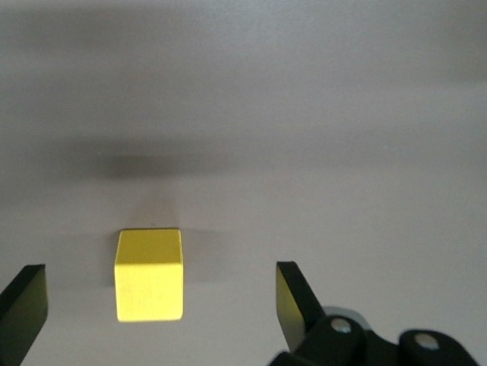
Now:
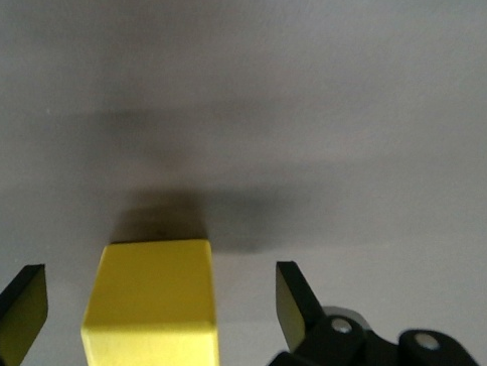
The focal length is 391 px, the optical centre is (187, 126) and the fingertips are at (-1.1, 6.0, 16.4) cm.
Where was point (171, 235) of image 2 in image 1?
[159, 225]
